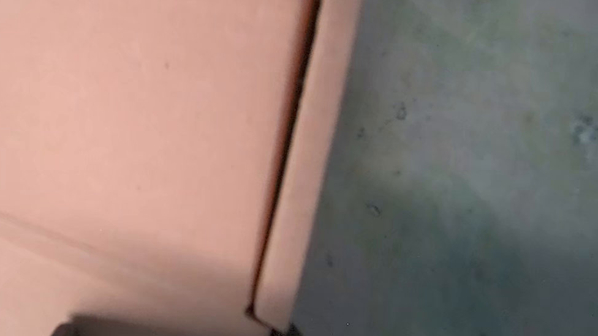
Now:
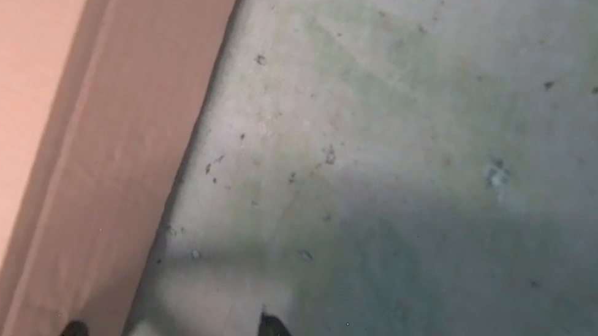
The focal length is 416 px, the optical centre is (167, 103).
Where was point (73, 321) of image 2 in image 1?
moved
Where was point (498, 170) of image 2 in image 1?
[586, 127]
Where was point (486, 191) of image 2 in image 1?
[572, 148]
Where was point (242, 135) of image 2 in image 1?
hidden
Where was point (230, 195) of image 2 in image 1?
hidden
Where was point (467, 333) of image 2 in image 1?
[550, 295]
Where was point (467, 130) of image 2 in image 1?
[551, 86]
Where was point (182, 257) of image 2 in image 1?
hidden
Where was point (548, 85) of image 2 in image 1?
out of view
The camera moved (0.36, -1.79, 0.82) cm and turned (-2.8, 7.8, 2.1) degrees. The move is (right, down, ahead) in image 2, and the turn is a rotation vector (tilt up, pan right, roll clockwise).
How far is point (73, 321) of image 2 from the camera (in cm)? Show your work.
Match in image 1: it moved, so can't triangulate
Depth ≈ 9.5 cm
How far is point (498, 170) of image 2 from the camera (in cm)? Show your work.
Match in image 1: (586, 127)
Lens distortion: small
Corrected for the turn = (586, 127) rotated by (2.8, -7.8, -2.1) degrees = (485, 92)
Disparity in y = 92 − 170 = -78 px
Pixels from centre = 92 − 103 = -11 px
Depth = (focal length × move down − pixels from centre × move ahead) ÷ disparity = (416 × (-1.79) − (-11) × 0.82) ÷ (-78) = (-744.64 − (-9.02)) ÷ (-78) = -735.62 ÷ (-78) = 9.4 cm
